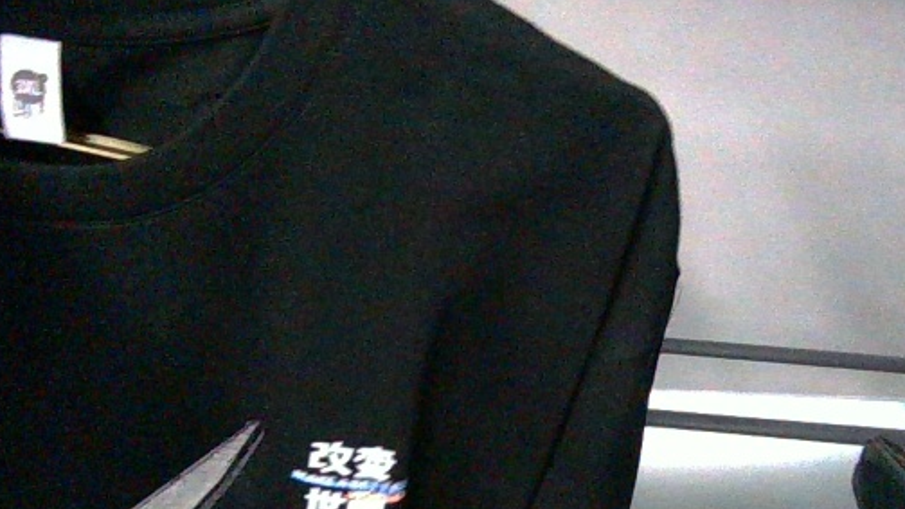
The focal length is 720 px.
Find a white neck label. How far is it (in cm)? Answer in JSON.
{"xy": [31, 89], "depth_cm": 23.0}
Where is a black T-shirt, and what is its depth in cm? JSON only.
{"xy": [369, 238], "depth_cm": 25.2}
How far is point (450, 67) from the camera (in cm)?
24.4
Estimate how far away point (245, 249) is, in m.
0.247
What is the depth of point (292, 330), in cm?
26.3
